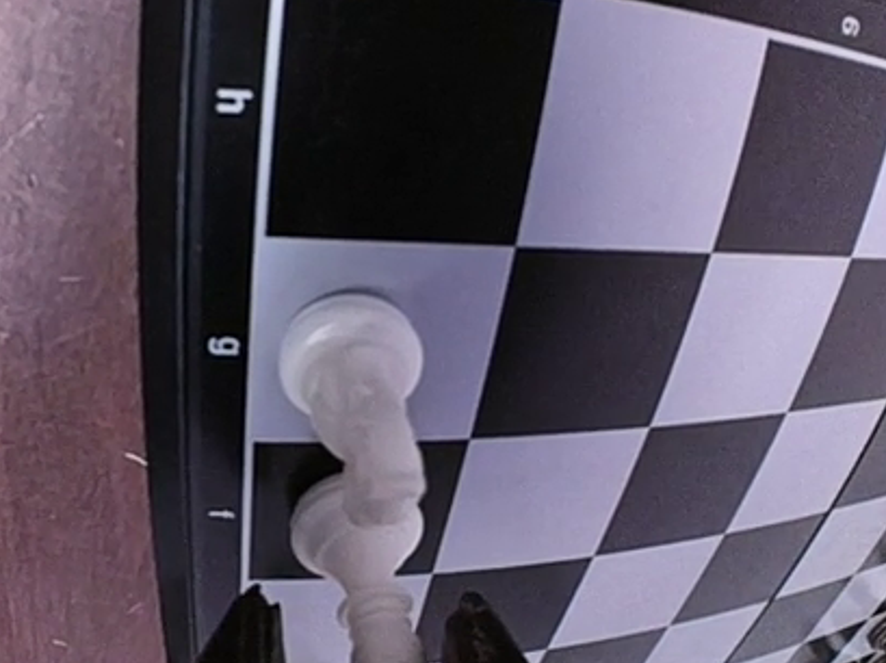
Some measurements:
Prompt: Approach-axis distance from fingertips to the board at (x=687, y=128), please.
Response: 0.023 meters

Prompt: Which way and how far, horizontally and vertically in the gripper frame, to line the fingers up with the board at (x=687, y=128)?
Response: 0.042 meters right; 0.064 meters up

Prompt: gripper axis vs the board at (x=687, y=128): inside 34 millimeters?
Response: No

